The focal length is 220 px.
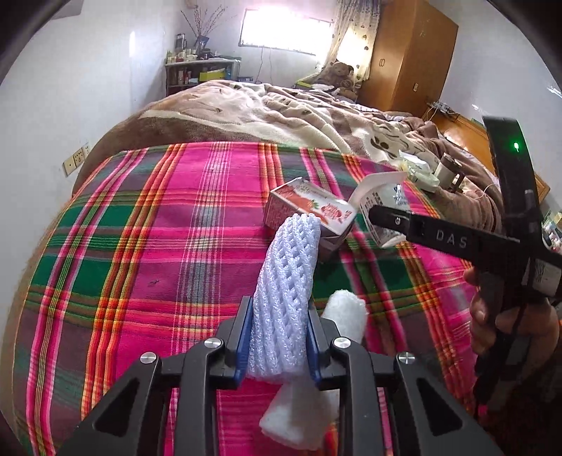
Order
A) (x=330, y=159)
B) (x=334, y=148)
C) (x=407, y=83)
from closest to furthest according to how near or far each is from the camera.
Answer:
(x=330, y=159) < (x=334, y=148) < (x=407, y=83)

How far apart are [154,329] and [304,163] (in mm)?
273

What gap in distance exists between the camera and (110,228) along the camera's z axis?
0.16 m

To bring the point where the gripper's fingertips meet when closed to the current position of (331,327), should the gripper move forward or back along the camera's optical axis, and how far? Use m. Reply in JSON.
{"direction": "back", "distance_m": 0.040}

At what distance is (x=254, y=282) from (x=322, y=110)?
0.85 m

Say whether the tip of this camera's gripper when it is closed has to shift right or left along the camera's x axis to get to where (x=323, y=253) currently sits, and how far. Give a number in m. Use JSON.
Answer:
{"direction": "right", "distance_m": 0.037}

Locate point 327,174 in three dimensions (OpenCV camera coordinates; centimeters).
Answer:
(6.8, -10.1, 28.6)

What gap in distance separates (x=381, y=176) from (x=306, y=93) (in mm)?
1292

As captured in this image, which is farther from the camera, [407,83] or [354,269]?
[407,83]

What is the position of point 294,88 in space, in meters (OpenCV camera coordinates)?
(0.159, -1.640, 1.799)

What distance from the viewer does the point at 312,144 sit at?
1.667 feet

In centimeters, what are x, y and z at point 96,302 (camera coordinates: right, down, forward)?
(-14.0, 4.3, 11.8)

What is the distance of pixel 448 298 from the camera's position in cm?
17.7

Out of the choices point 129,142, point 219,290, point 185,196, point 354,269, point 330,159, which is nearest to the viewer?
point 219,290

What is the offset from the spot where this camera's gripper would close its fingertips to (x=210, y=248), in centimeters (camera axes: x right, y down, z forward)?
(-5.5, -3.3, 4.1)

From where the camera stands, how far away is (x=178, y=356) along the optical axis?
0.07 metres

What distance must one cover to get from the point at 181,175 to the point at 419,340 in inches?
11.91

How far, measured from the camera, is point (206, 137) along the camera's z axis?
41.1cm

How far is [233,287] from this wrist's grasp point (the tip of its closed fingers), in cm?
4.1

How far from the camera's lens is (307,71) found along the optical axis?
5.935 feet

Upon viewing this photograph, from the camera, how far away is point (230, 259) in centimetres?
16.9

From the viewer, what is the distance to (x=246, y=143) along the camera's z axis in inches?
11.83

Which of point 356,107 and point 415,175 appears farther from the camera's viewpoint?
point 356,107

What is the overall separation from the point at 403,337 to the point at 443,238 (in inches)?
3.66

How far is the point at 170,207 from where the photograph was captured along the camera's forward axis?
0.643 ft

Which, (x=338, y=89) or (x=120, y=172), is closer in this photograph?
(x=120, y=172)

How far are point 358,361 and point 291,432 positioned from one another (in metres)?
0.05
